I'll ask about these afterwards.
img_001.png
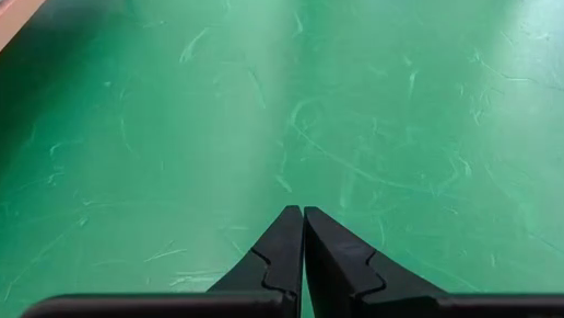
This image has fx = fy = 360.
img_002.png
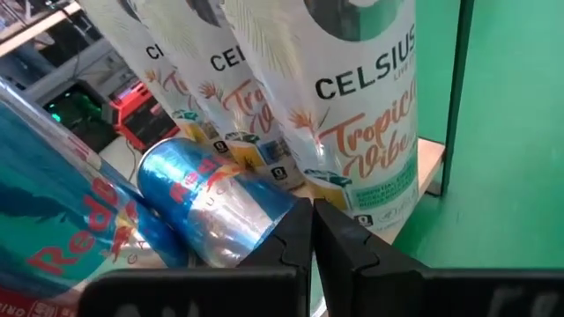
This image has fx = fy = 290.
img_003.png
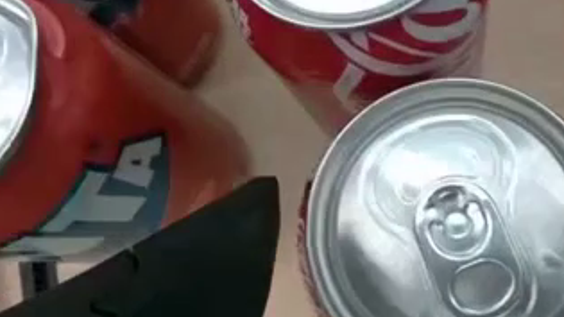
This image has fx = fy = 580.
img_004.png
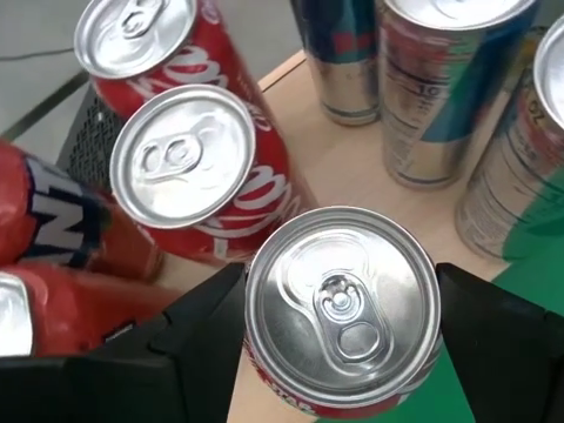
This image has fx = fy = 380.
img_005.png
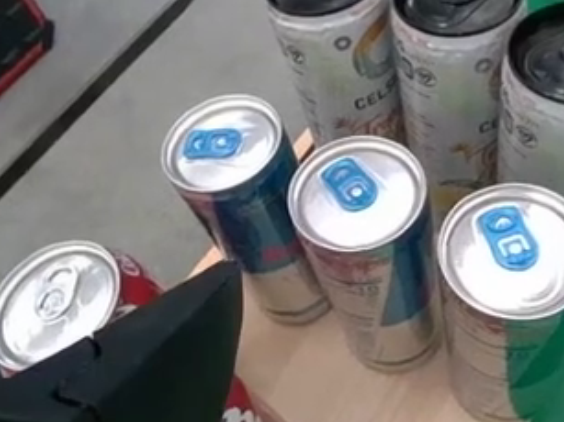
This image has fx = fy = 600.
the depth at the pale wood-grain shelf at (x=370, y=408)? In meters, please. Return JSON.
{"answer_m": 0.31}
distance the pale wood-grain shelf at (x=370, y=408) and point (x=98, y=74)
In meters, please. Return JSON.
{"answer_m": 1.76}
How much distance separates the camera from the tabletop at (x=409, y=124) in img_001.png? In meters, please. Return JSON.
{"answer_m": 0.19}
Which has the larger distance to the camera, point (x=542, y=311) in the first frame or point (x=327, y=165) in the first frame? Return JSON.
{"answer": "point (x=327, y=165) in the first frame"}
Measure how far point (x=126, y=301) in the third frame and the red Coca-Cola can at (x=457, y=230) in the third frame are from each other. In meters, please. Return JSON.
{"answer_m": 0.05}
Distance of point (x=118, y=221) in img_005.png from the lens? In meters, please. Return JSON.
{"answer_m": 1.55}
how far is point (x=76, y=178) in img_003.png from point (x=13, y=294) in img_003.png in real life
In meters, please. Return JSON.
{"answer_m": 0.17}
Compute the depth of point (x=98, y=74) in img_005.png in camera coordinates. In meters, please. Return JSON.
{"answer_m": 1.88}
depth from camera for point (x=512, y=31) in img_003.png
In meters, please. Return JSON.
{"answer_m": 0.22}
